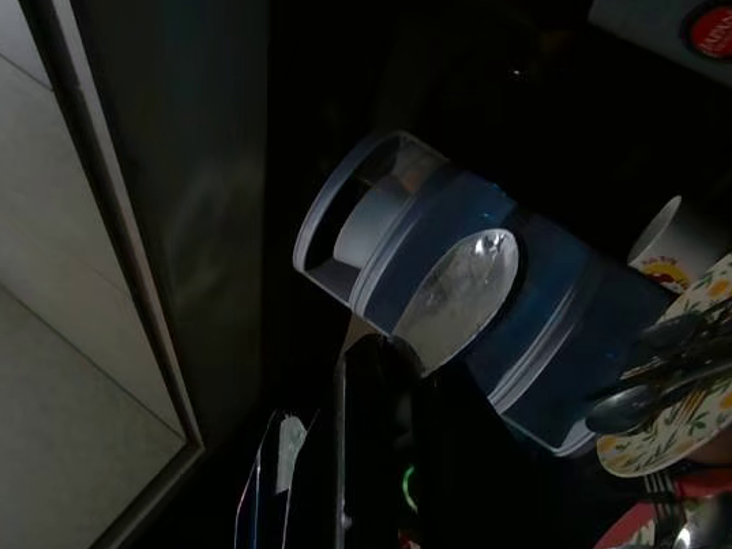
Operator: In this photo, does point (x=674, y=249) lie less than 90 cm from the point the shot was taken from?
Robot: Yes.
